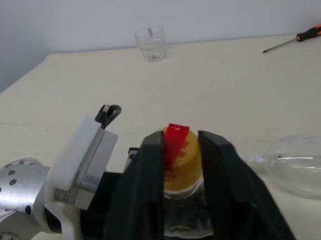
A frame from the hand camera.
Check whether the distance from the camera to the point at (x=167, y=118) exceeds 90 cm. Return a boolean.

False

